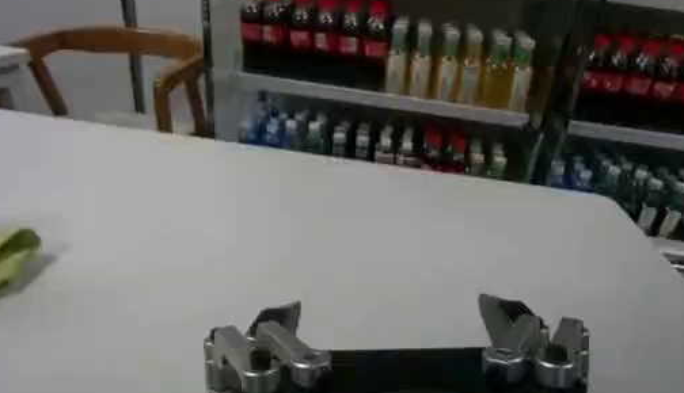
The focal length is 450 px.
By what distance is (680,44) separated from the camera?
4.059 feet

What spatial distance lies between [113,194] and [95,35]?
4.635ft

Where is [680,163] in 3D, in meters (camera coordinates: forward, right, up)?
(1.420, 1.148, 0.115)

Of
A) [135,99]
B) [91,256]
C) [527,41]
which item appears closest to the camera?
[91,256]

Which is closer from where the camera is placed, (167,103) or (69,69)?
(167,103)

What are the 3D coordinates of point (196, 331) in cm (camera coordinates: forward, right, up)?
(33.0, -10.5, -9.8)

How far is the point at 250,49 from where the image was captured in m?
1.377

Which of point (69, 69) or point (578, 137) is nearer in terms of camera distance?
point (578, 137)

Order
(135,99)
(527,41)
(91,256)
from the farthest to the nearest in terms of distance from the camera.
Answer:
(135,99)
(527,41)
(91,256)

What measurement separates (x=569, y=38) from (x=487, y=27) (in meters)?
0.481

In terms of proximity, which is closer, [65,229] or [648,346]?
[648,346]

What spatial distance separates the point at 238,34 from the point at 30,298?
1193 mm

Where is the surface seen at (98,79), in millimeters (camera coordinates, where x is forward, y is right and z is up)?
(2087, -1063, 512)

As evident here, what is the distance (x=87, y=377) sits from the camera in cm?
28.9

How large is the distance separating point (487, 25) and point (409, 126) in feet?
1.462

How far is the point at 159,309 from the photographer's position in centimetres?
34.9

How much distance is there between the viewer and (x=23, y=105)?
1132 mm

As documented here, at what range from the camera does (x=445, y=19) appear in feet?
5.042

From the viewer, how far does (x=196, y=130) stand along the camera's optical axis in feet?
5.372

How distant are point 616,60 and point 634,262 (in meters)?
0.977

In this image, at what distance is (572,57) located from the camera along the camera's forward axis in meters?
1.109

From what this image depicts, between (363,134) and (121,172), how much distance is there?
0.969 metres

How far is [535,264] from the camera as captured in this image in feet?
1.442
